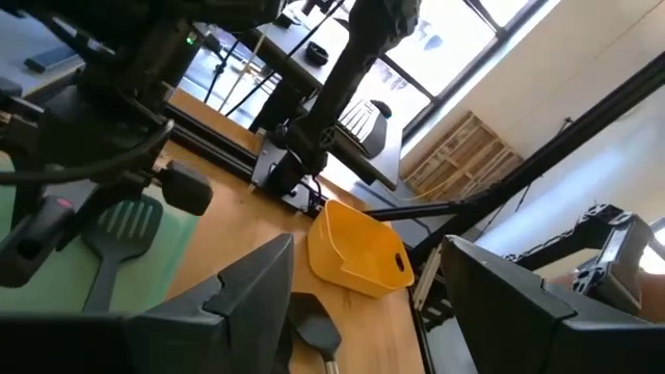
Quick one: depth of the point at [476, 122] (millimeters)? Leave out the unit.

3381

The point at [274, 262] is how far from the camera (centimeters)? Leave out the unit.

8.3

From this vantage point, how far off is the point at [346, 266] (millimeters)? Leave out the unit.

661

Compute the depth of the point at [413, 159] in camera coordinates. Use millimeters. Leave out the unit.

3678

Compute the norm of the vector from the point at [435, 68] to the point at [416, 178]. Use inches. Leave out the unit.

46.4

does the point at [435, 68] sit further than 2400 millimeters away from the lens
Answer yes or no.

yes

